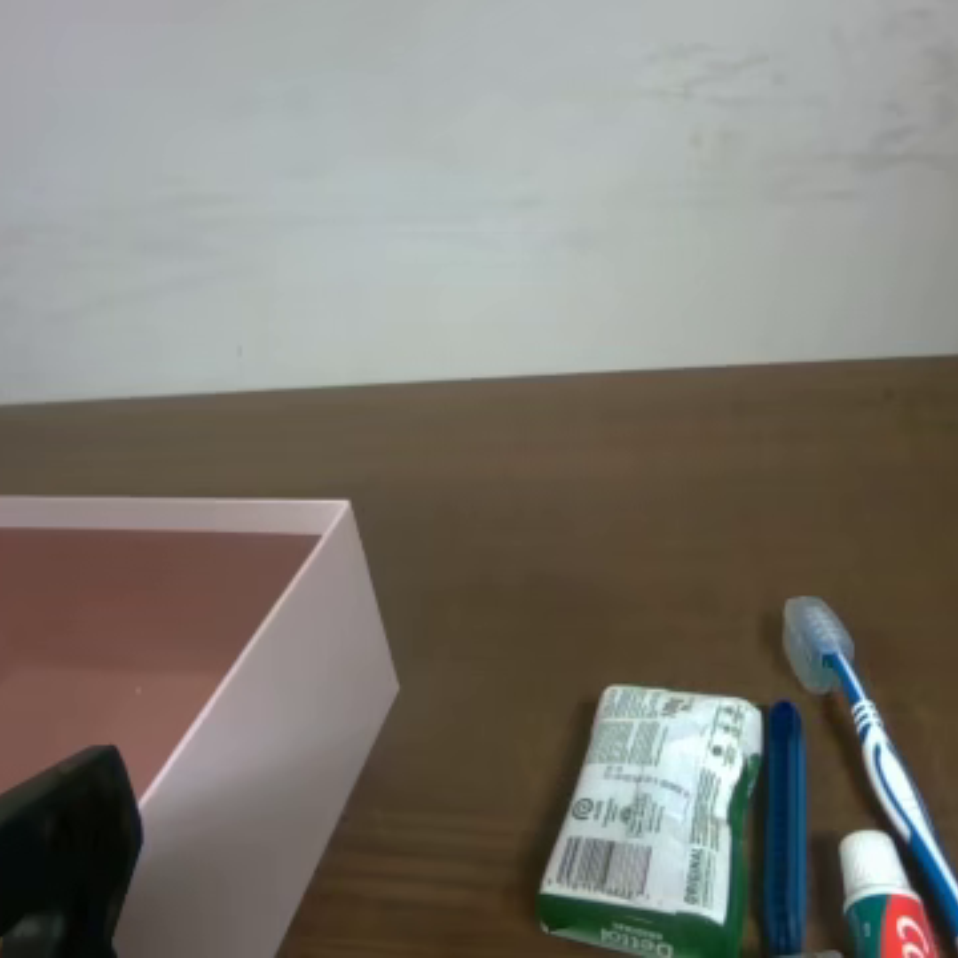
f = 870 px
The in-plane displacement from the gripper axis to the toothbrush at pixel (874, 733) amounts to 10.9 centimetres right and 12.8 centimetres down.
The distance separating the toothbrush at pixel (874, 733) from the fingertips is 23.0 centimetres.
